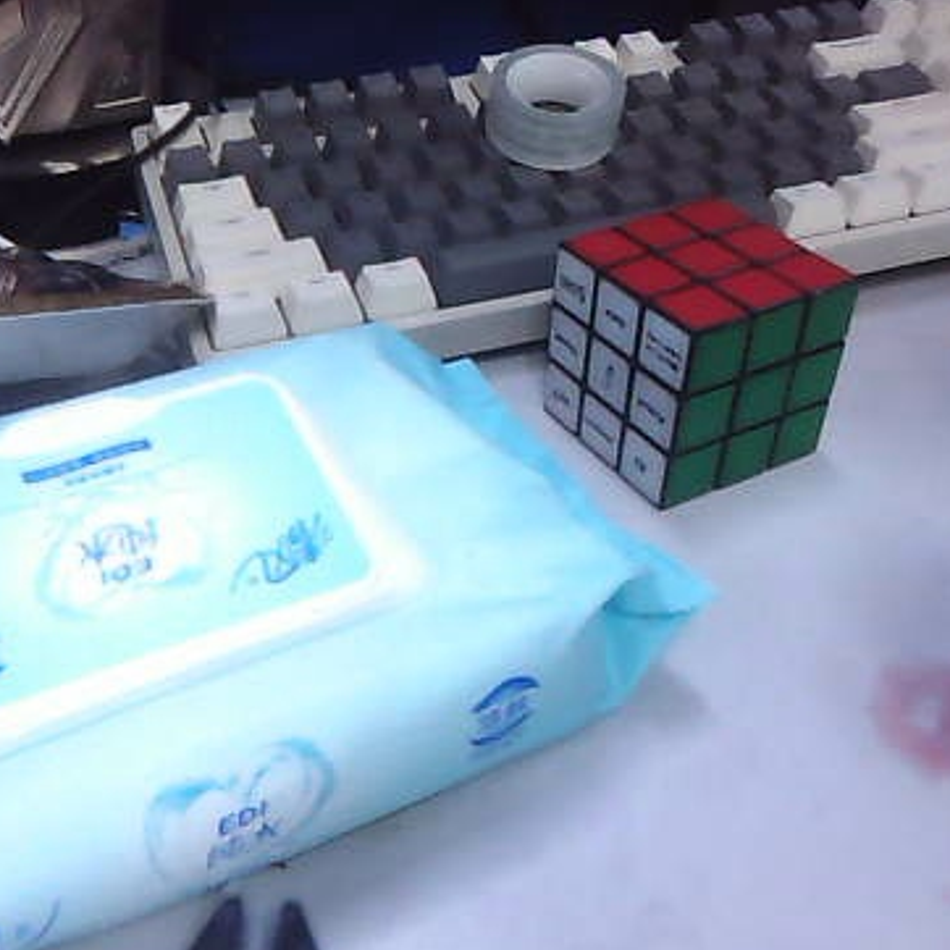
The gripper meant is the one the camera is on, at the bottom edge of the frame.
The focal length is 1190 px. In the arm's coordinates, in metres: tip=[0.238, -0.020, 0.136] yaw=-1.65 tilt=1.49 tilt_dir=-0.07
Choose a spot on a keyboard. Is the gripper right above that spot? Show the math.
Keyboard: at (922, 124)
Going straight down, the gripper lands: below the image
Error right in the image: about 0.189 m
Error up in the image: about 0.350 m
Image right, in the arm's axes = (cos(yaw), sin(yaw)) = (cos(-1.65), sin(-1.65)) = (-0.079, -0.997)
Image up, in the arm's axes = (-sin(yaw), cos(yaw)) = (0.997, -0.079)
Move = error right * image right + error up * image up = 0.189 * (-0.079, -0.997) + 0.350 * (0.997, -0.079) = (0.334, -0.216) m
Target = tip + move = (0.238, -0.020) + (0.334, -0.216) = (0.572, -0.236) m
Distance to move = sqrt(0.334^2 + (-0.216)^2) = 0.398 m
Lined up (within 0.02 m)? 0.398 >= 0.02, so no
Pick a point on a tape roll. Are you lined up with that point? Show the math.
Tape roll: at (549, 124)
Going straight down, the gripper lands: below the image
Error right in the image: about 0.058 m
Error up in the image: about 0.326 m
Image right, in the arm's axes = (cos(yaw), sin(yaw)) = (cos(-1.65), sin(-1.65)) = (-0.079, -0.997)
Image up, in the arm's axes = (-sin(yaw), cos(yaw)) = (0.997, -0.079)
Move = error right * image right + error up * image up = 0.058 * (-0.079, -0.997) + 0.326 * (0.997, -0.079) = (0.320, -0.084) m
Target = tip + move = (0.238, -0.020) + (0.320, -0.084) = (0.558, -0.104) m
Distance to move = sqrt(0.320^2 + (-0.084)^2) = 0.331 m
Lined up (within 0.02 m)? 0.331 >= 0.02, so no
